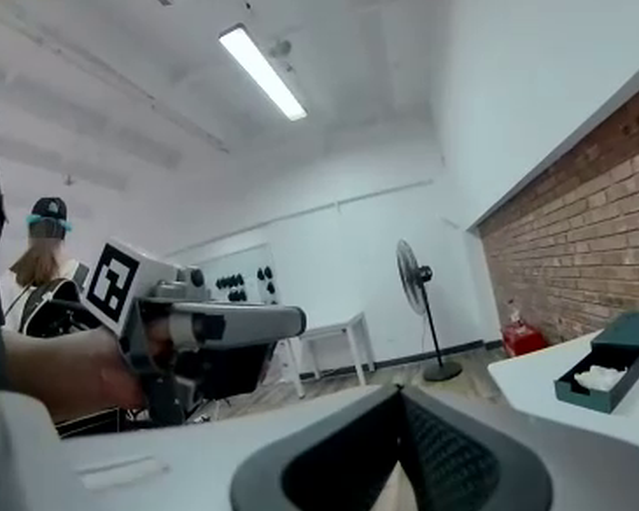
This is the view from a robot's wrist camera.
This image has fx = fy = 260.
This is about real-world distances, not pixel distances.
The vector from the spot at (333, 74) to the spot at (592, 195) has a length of 2617mm.
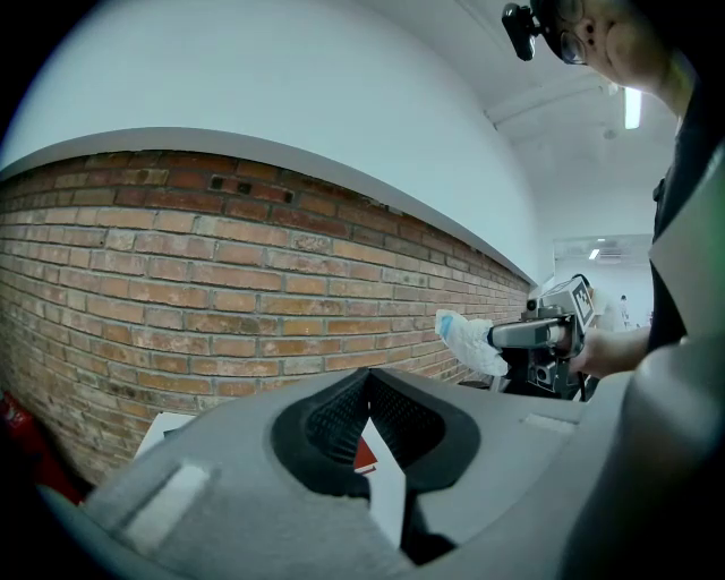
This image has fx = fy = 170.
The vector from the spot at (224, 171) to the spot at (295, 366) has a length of 565mm.
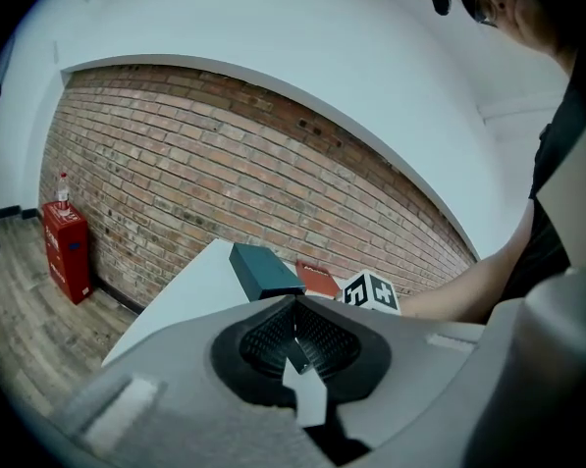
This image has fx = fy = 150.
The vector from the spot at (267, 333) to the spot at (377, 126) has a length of 744mm.
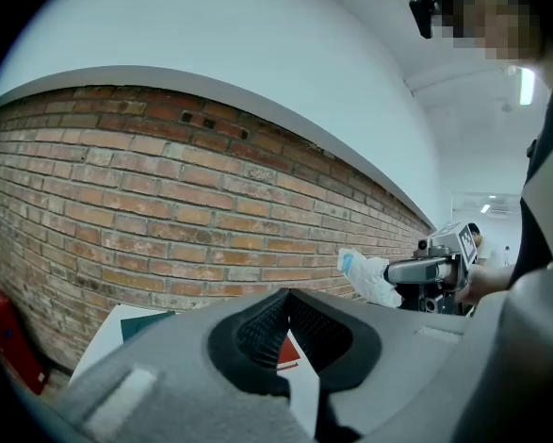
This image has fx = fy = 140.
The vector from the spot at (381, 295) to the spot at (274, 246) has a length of 386mm.
